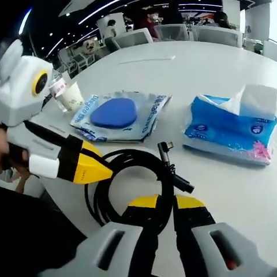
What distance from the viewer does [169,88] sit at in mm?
276

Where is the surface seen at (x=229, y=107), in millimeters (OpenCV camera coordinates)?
(100, -36, 105)

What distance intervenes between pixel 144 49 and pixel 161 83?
0.666m

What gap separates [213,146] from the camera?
0.135 m

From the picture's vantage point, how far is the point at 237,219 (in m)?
0.087

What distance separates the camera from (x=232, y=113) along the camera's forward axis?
11.6cm

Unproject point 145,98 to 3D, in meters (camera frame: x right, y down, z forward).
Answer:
(0.014, -0.085, 0.255)

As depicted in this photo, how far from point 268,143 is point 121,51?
1258 millimetres

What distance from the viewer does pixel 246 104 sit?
101 millimetres

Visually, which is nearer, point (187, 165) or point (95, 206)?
point (95, 206)

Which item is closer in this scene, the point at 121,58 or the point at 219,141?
the point at 219,141

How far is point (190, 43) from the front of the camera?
0.668 metres

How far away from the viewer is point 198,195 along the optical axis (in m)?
0.125

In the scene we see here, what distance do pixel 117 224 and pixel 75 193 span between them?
0.154 meters

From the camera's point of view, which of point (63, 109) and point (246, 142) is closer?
point (246, 142)

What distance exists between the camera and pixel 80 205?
0.533ft

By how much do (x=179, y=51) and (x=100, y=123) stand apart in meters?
0.596
